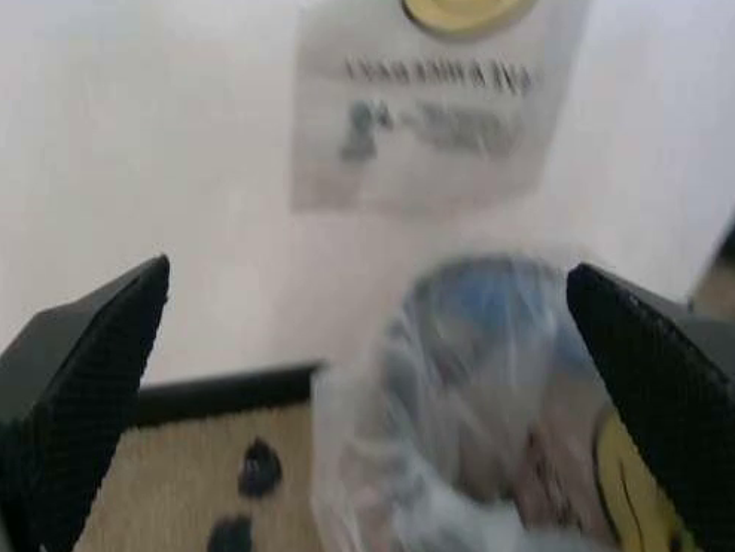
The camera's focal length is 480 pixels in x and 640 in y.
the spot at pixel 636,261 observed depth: 72.0 cm.
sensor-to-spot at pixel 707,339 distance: 9.0 cm.
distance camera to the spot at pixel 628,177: 62.8 cm.
